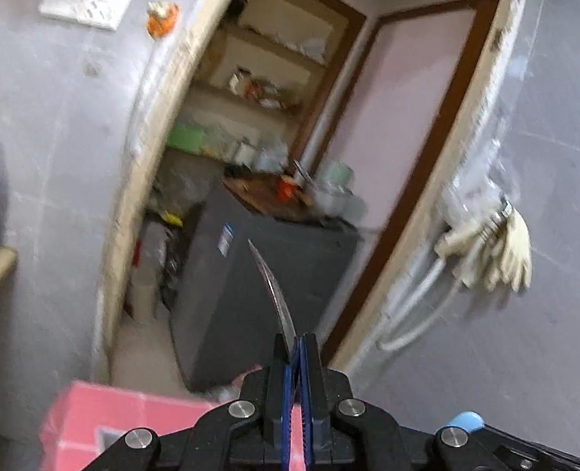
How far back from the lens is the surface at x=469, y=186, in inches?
30.5 inches

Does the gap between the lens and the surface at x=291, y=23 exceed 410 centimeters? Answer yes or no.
No

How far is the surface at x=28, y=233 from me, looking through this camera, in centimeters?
50.8 centimeters

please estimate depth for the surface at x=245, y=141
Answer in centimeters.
189.5 centimeters

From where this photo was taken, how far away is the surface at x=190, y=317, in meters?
1.334 meters

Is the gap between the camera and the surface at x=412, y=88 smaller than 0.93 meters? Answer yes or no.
No

